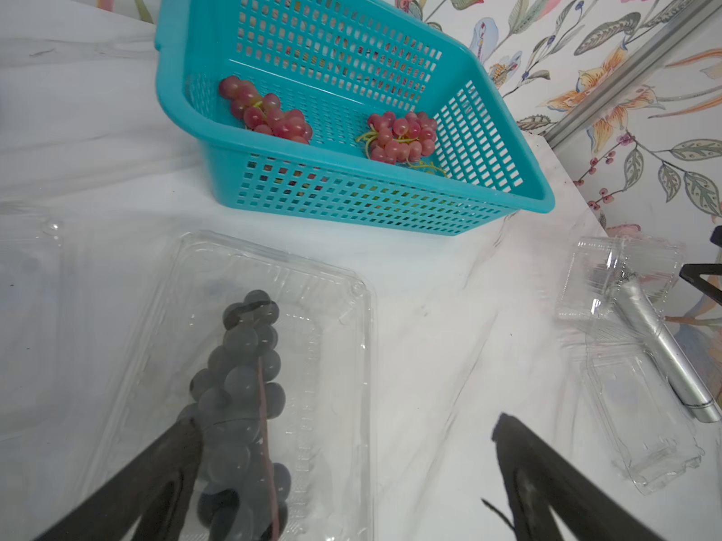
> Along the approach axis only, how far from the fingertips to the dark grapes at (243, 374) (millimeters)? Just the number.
60
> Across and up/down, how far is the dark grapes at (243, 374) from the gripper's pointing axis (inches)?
2.3 to the left, 1.5 down
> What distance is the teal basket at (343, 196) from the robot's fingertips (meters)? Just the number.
0.189
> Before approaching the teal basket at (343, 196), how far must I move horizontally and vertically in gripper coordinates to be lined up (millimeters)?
6 to the left, 20 up
